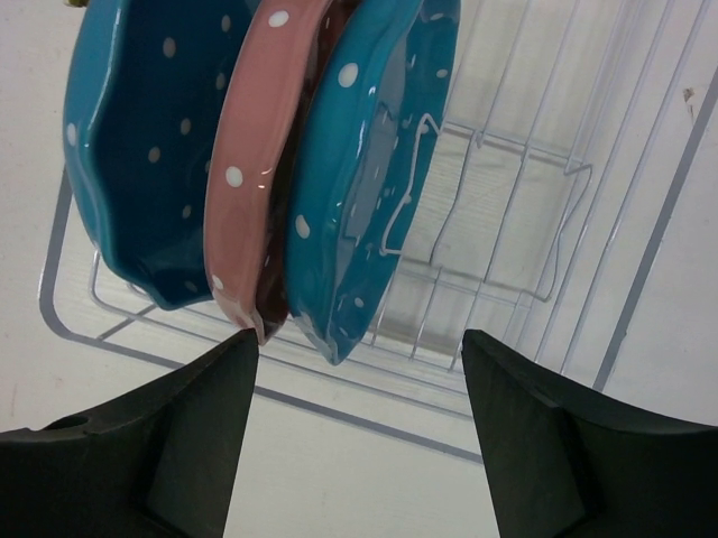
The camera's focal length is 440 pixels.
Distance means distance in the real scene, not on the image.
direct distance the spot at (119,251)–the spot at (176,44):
3.4 inches
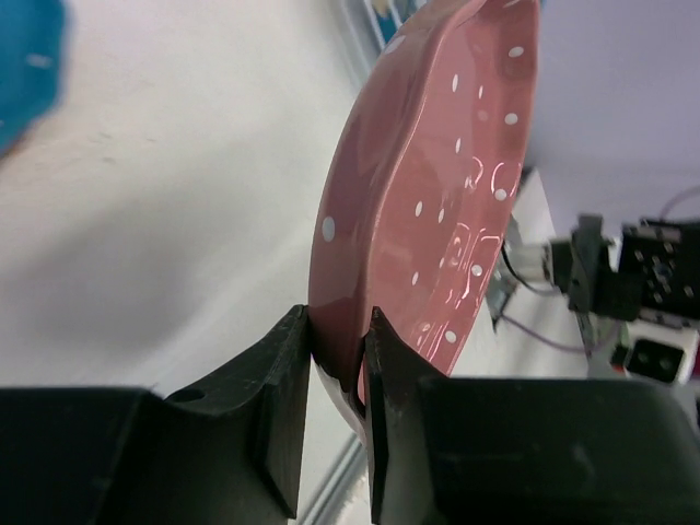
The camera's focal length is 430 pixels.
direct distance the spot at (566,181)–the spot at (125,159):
34.3 inches
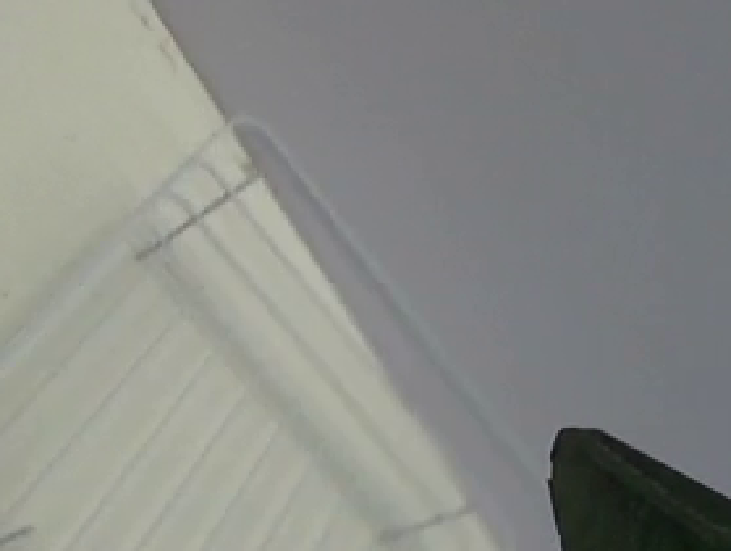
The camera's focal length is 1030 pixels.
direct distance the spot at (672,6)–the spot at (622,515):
17.1 inches
